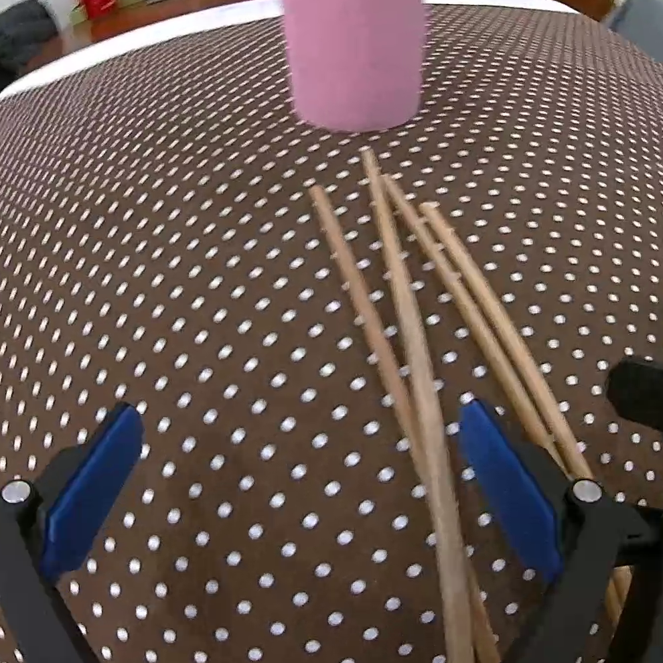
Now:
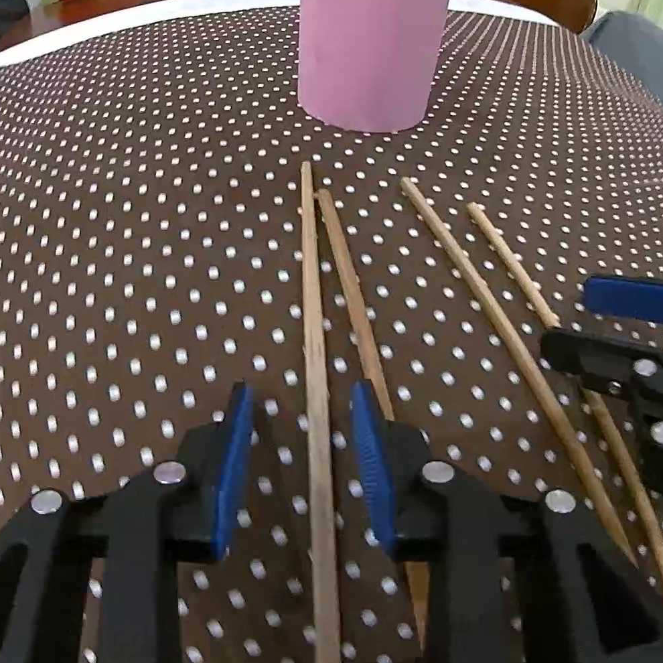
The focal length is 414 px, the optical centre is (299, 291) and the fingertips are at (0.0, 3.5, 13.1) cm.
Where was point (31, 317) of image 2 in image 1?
[53, 323]
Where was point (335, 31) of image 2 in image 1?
[313, 37]
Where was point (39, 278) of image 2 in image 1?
[62, 288]
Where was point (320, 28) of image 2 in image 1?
[299, 35]
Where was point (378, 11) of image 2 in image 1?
[349, 14]
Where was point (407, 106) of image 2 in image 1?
[395, 104]
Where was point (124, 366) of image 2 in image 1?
[130, 368]
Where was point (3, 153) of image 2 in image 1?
[28, 169]
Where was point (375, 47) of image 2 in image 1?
[352, 50]
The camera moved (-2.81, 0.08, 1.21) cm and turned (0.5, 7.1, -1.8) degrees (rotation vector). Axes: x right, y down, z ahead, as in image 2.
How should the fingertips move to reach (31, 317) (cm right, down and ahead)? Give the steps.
Same point in image 1: (53, 323)
Lens distortion: large, but it has little effect on this depth
With the camera's turn undone = (53, 323) rotated by (-0.5, -7.1, 1.8) degrees = (-24, 320)
Disparity in x = -24 − 31 = -55 px
Pixels from centre = -24 − 299 = -323 px
Depth = (focal length × move right − pixels from centre × move ahead) / disparity = (414 × (-2.81) − (-323) × 1.21) / (-55) = (-1163.34 − (-390.83)) / (-55) = -772.51 / (-55) = 14.0 cm
Right of the camera ≈ -10.7 cm
Down from the camera ≈ 1.0 cm
From the fingertips = (right, down, depth) − fingertips = (-10.7, 1.0, 14.0) − (0.0, 3.5, 13.1) = (-10.7, -2.5, 0.9) cm
Would closing now pinch that exact spot? no
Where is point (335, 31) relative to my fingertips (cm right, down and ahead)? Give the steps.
Same point in image 1: (313, 37)
Lens distortion: large, but it has little effect on this depth
With the camera's turn undone = (313, 37) rotated by (-0.5, -7.1, 1.8) degrees = (270, 41)
Disparity in x = 270 − 335 = -65 px
Pixels from centre = 270 − 299 = -29 px
Depth = (focal length × move right − pixels from centre × move ahead) / disparity = (414 × (-2.81) − (-29) × 1.21) / (-65) = (-1163.34 − (-35.09)) / (-65) = -1128.25 / (-65) = 17.4 cm
Right of the camera ≈ 1.8 cm
Down from the camera ≈ -12.8 cm
From the fingertips = (right, down, depth) − fingertips = (1.8, -12.8, 17.4) − (0.0, 3.5, 13.1) = (1.8, -16.3, 4.3) cm
Would closing now pinch that exact spot? no
